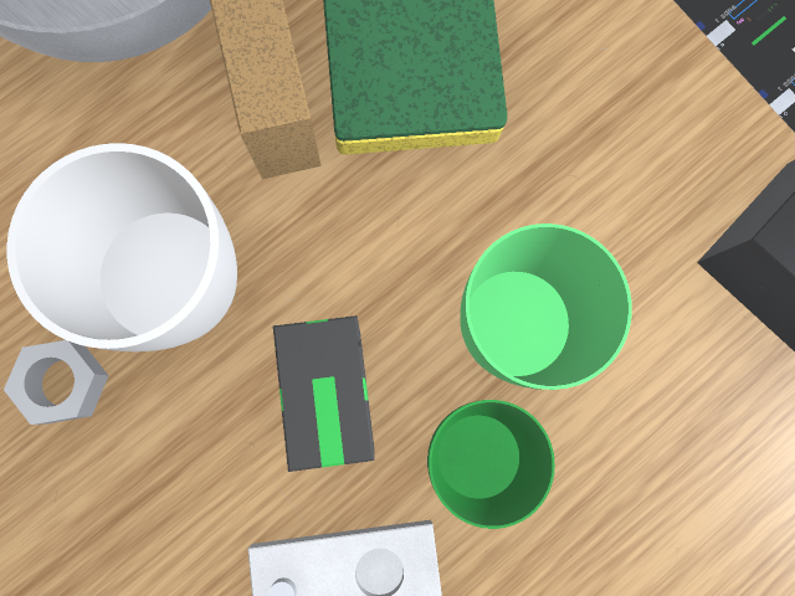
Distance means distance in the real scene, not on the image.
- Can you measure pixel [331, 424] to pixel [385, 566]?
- 9.3 centimetres
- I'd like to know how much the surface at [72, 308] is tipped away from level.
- 86°
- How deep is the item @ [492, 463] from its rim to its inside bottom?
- 3.6 centimetres
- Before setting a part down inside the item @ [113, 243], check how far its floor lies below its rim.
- 6.6 centimetres
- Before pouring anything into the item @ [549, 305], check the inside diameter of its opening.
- 5.8 centimetres
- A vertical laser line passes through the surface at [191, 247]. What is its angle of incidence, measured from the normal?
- 0°
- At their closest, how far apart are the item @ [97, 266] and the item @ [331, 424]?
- 2.6 centimetres
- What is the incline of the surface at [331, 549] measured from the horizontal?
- 0°
